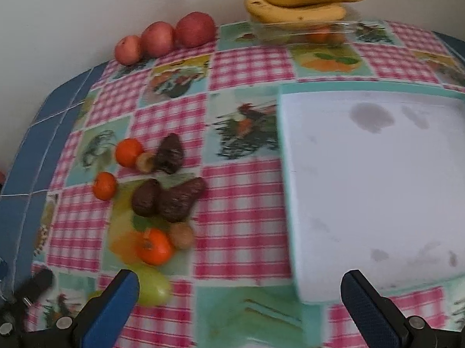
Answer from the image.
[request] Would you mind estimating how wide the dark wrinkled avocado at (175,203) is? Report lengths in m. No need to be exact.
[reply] around 0.03 meters
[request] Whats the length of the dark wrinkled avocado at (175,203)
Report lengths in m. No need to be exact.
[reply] around 0.05 meters
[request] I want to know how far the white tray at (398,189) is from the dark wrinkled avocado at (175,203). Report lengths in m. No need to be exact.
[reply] around 0.23 meters
